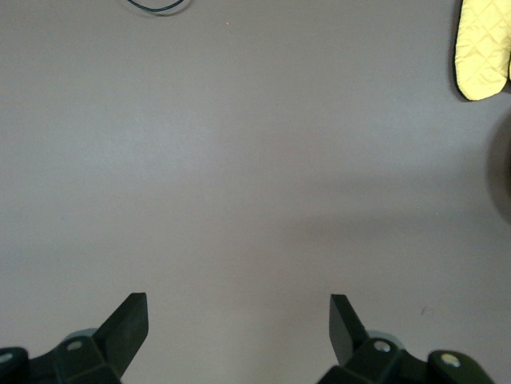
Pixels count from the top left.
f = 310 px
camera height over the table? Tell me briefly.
The camera is at 59.6 cm.
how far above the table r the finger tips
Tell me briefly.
I'd estimate 43.9 cm.
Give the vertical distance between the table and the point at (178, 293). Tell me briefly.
Its height is 0.0 cm.
